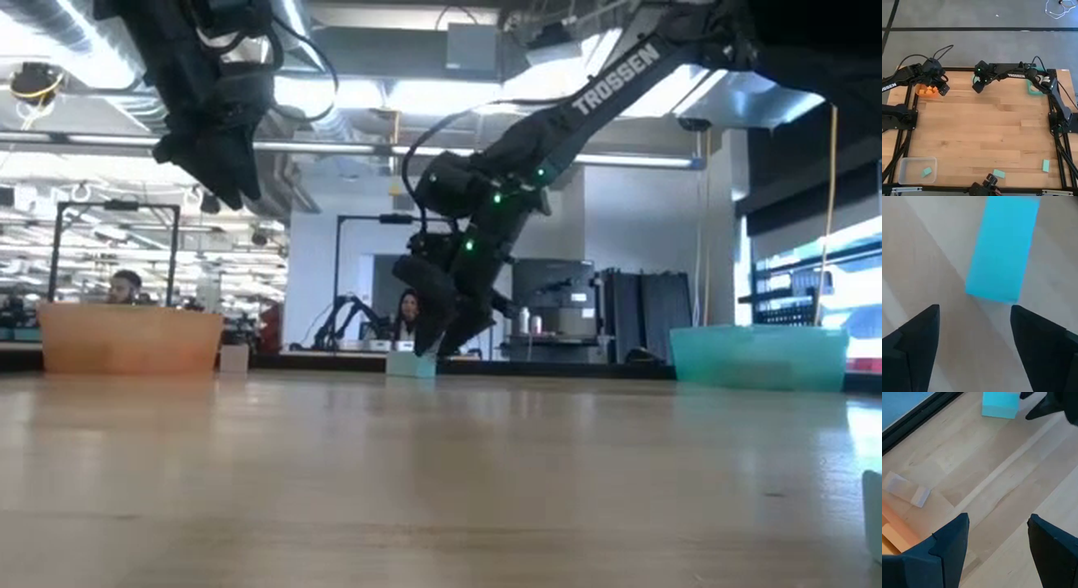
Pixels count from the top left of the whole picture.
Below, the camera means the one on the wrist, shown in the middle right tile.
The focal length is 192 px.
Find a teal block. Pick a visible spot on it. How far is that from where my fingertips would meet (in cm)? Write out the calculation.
Where the fingertips would meet: at (973, 317), depth ≈ 10.9 cm
Teal block: at (1002, 249), depth ≈ 10.7 cm
Forward = object depth - fingertip depth = 10.7 - 10.9 = -0.2 cm
Right of the fingertips ≈ 1.6 cm
Down from the fingertips ≈ -3.8 cm
Total distance = sqrt(forward^2 + right^2 + down^2) = sqrt((-0.2)^2 + 1.6^2 + (-3.8)^2) = 4.1 cm
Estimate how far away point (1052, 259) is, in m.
0.132
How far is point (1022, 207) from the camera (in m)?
0.108
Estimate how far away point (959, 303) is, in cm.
13.4
